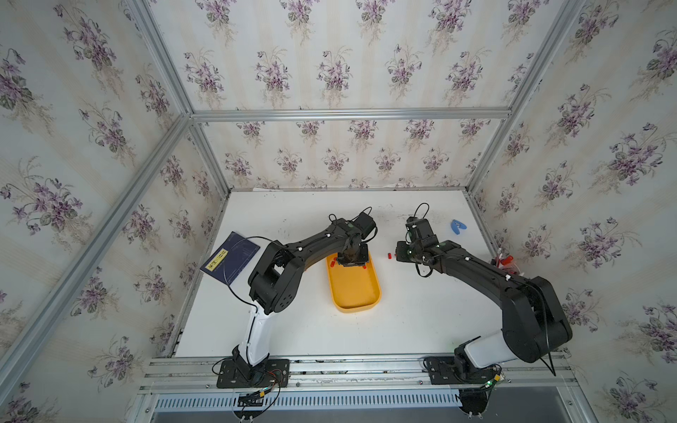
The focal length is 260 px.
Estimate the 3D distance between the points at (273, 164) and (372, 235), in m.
0.61
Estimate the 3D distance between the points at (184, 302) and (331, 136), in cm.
84.0
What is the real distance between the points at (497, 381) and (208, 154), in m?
1.26
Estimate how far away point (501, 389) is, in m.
0.72
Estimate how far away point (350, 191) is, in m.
1.25
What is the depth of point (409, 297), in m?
0.89
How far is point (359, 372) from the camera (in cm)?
76.5
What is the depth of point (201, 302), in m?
0.88
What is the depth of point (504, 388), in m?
0.72
